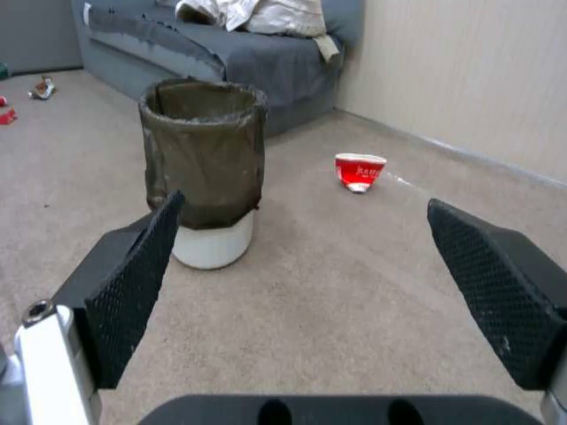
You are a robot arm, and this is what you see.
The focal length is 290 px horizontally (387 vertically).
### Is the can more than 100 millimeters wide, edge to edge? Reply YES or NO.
YES.

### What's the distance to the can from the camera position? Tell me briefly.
It's about 519 millimeters away.

